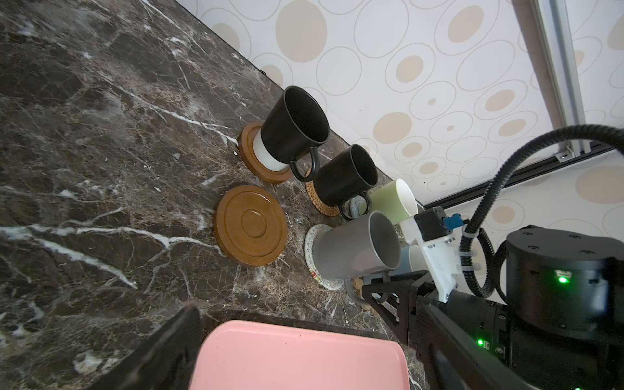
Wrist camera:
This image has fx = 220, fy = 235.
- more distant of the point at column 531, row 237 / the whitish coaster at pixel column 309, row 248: The whitish coaster at pixel column 309, row 248.
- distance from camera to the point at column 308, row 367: 28.7 centimeters.
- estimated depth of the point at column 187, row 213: 26.0 centimeters.
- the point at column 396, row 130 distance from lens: 62.6 centimeters.
